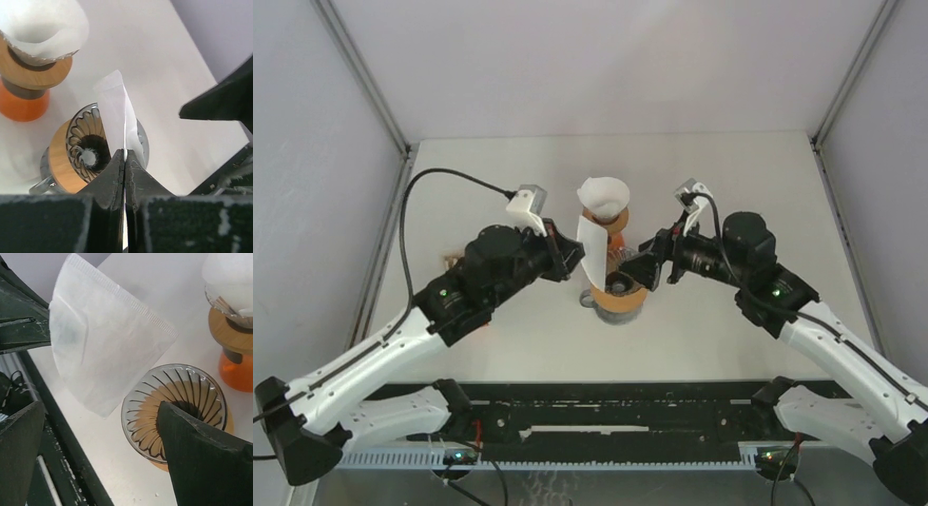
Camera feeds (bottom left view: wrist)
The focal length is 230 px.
how far from the flat coffee filter at [105, 348] are the gripper tips right now Approx. 5.9 cm.
